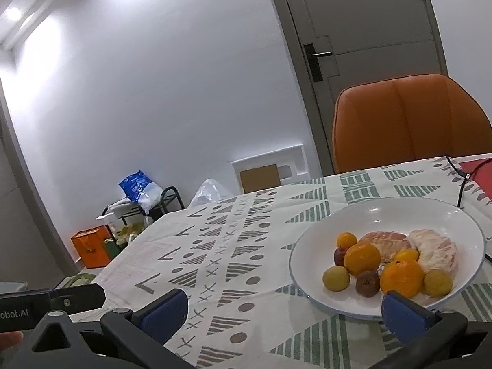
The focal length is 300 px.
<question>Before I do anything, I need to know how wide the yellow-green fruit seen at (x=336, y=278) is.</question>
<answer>~2.8 cm.</answer>
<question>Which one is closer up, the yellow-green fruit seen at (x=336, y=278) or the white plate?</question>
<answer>The yellow-green fruit.</answer>
